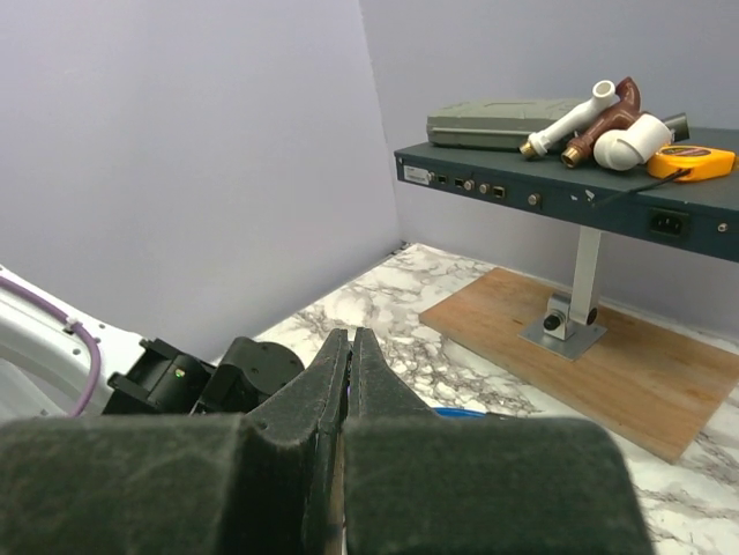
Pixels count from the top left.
pixel x=402, y=466 depth value: 0.032 m
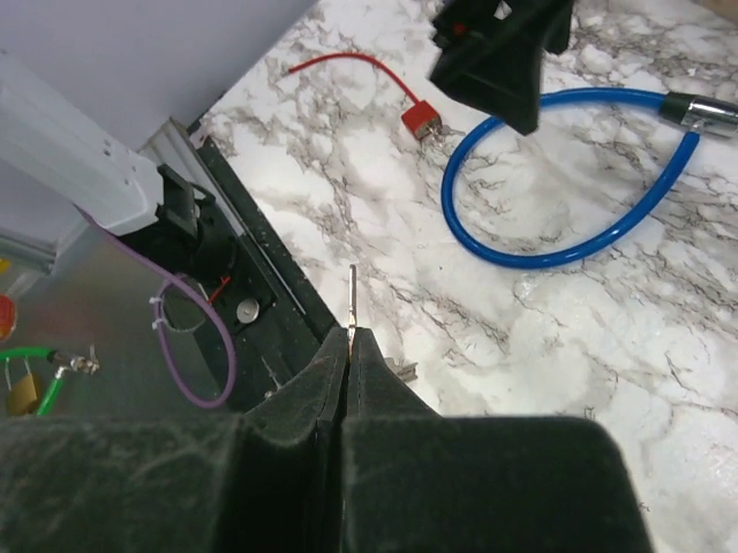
pixel x=677, y=28 depth value: 0.420 m
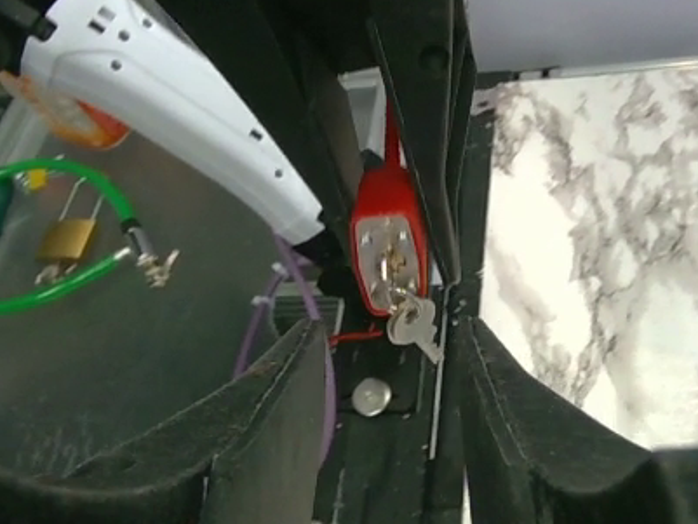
pixel x=662, y=235 depth value: 0.520 m
